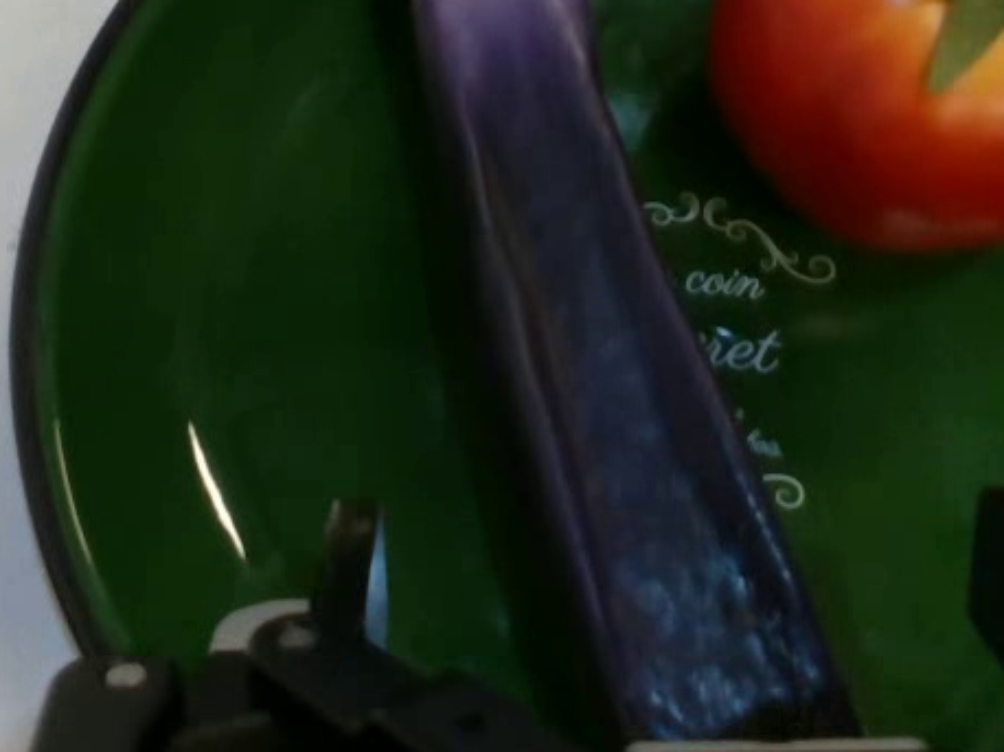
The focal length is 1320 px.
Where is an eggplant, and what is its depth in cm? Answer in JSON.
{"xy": [698, 628], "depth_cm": 20.1}
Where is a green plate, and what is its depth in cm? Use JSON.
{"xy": [244, 327], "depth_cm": 24.6}
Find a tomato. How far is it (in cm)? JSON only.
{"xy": [902, 163], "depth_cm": 21.3}
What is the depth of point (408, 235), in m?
0.26
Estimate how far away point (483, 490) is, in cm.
24.3
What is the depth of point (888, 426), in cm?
25.1
